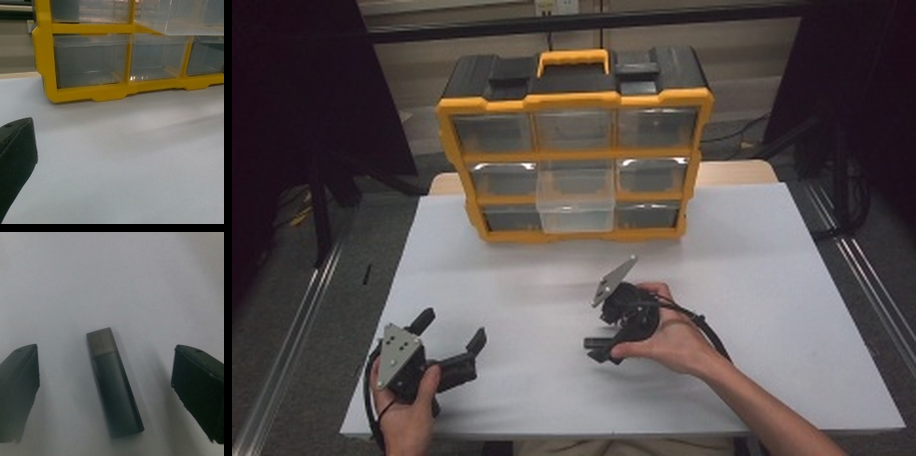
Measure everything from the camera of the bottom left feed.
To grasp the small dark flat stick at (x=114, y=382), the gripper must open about 1.8 cm.
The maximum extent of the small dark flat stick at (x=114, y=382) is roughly 6.3 cm.
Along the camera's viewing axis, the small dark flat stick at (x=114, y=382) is 11.6 cm out.
